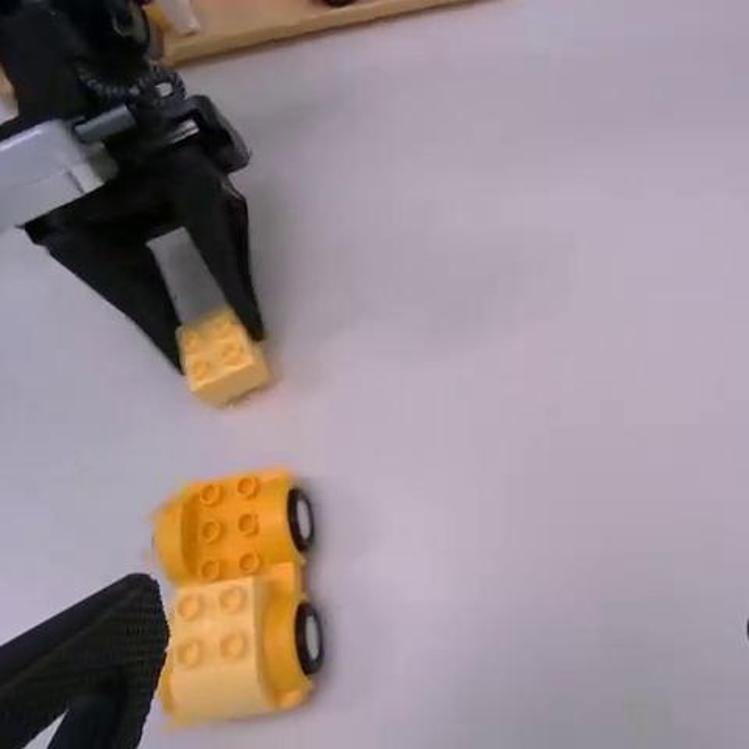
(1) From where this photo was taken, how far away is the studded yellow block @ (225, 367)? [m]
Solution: 0.284 metres.
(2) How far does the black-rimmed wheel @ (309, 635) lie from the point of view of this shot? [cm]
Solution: 23.9 centimetres.
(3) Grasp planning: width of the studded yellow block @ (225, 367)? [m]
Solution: 0.035 metres.
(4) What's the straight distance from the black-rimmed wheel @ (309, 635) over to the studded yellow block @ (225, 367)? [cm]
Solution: 12.6 centimetres.
